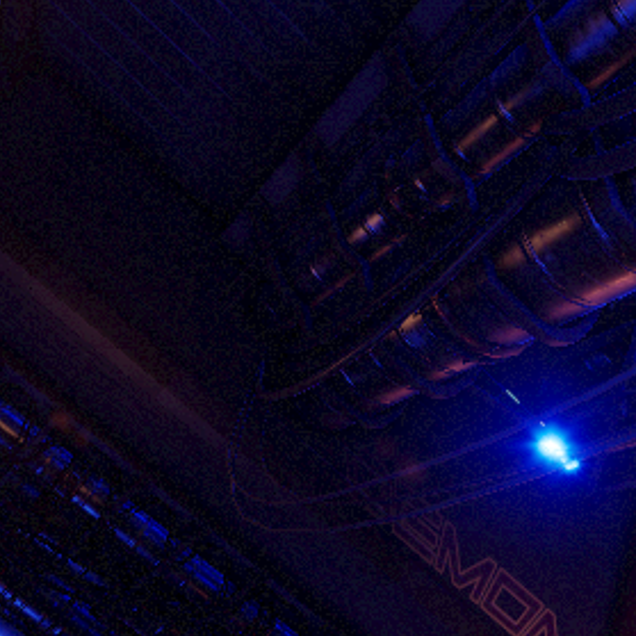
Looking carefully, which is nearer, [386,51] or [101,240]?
[386,51]

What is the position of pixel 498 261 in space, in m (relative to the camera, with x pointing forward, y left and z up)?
(8.66, -1.92, 0.55)

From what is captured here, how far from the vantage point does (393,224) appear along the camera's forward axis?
9.80 metres

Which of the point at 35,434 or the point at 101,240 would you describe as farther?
the point at 35,434

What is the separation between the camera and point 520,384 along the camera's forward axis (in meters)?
16.1

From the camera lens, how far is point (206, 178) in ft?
41.6

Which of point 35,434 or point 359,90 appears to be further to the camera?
point 35,434

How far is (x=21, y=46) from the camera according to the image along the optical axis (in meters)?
11.9

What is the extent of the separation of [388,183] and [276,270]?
2.60 meters

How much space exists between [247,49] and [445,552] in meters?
8.67

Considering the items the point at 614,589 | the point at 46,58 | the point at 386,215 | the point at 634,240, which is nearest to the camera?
the point at 634,240

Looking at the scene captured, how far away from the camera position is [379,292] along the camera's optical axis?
31.3ft

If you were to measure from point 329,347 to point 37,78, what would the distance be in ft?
21.7

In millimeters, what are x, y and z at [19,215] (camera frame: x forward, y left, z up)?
(10921, 4554, 1524)

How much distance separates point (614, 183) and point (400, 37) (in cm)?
319

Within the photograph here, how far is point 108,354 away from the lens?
36.2ft

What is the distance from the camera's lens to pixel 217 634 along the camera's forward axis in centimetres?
1477

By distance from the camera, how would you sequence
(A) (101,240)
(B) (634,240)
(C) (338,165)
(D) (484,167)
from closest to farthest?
(B) (634,240)
(D) (484,167)
(C) (338,165)
(A) (101,240)

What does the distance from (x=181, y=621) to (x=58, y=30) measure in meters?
11.3

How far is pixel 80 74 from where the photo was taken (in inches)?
487

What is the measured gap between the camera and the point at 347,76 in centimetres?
1040

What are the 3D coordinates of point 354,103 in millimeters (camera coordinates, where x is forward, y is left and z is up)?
(10140, -376, 2650)

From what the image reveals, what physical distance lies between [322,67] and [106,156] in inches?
162
